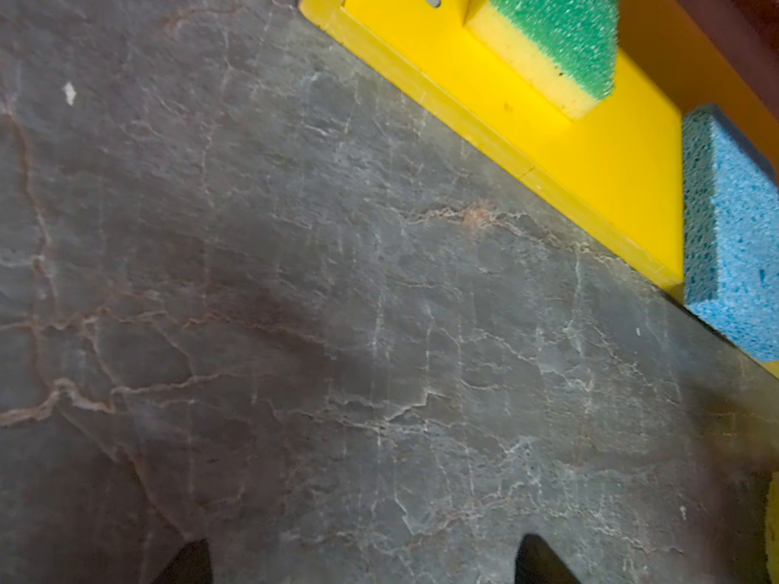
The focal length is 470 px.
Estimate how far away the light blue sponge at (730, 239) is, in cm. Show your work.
Real span ≈ 12.7 cm
Endpoints: (719, 109), (741, 348)
Span in pixels = √((741 - 719)² + (348 - 109)²) = 240 px
Depth = focal length · real span / span in pixels = 470 · 12.7 / 240 = 24.9 cm
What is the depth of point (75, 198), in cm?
12.0
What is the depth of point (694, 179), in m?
0.258
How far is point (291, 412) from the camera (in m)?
0.136
